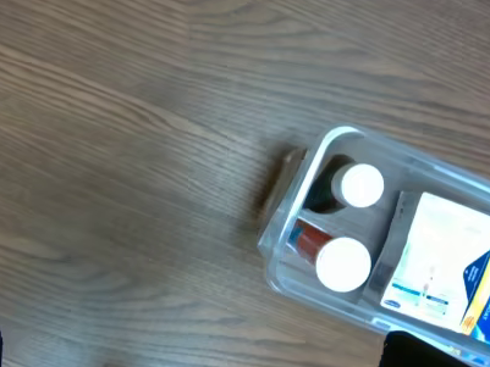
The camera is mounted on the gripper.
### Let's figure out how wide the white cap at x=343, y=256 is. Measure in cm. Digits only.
3.5

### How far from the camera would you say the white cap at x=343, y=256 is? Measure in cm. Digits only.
24.6

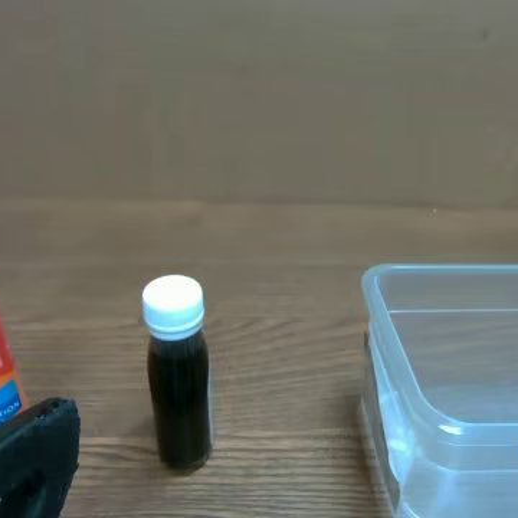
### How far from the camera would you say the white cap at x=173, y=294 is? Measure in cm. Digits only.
23.7

